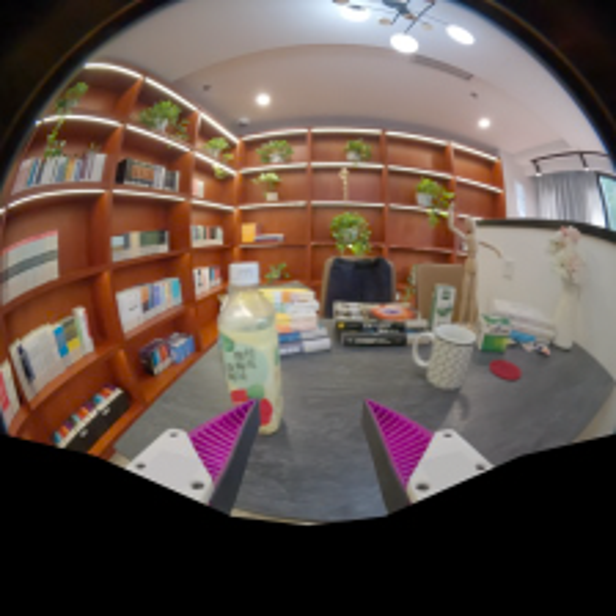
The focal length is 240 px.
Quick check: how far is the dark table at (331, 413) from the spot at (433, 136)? Roughly 2.95 metres.
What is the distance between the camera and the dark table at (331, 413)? 0.32 metres, roughly.
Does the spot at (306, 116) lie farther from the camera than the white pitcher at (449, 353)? Yes
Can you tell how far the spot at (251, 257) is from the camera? Looks like 2.75 metres.
